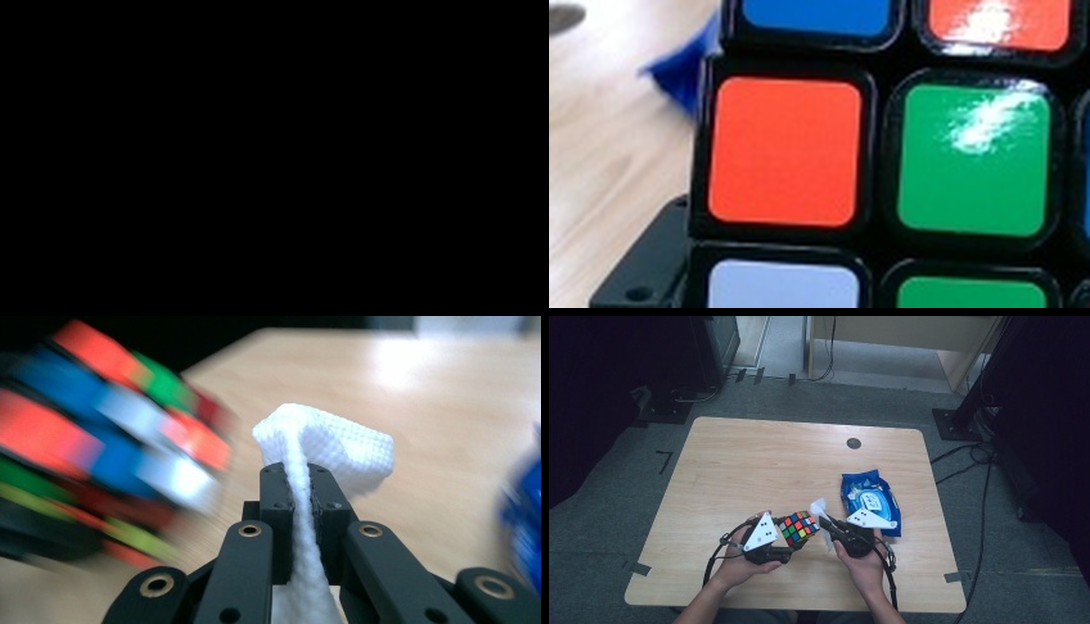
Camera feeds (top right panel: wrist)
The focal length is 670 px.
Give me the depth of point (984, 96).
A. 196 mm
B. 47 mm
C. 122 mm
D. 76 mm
D.
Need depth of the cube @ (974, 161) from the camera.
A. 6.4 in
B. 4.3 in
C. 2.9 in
C.
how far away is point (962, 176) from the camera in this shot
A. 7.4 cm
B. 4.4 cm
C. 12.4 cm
A.
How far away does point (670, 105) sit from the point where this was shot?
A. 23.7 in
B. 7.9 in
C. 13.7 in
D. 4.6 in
C.
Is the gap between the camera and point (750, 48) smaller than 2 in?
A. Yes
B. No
B.
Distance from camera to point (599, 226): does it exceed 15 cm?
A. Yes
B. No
A.
